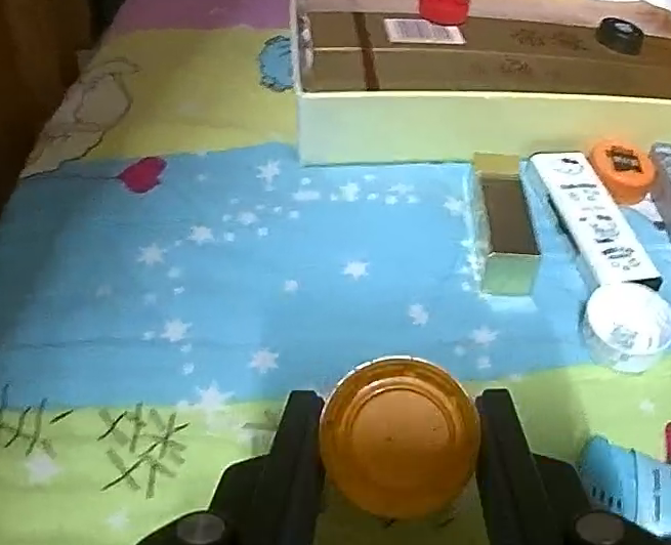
* **the tablecloth at <226, 248> z-depth:** 218 millimetres
* **measured depth of the tray at <564, 135>:** 251 millimetres
* **d(the tray at <564, 135>, the tablecloth at <226, 248>):** 148 millimetres
* **lens-to-spot at pixel <670, 30> distance:** 380 millimetres
* **straight-line distance the spot at pixel <171, 310> to the spot at pixel <261, 540>:** 127 millimetres
* **nearer of the spot at pixel <171, 310> and the spot at pixel <267, 544>:** The spot at pixel <267, 544>
* **depth at the spot at pixel <120, 256>:** 214 millimetres
* **the spot at pixel <261, 540> range from camera:** 79 millimetres
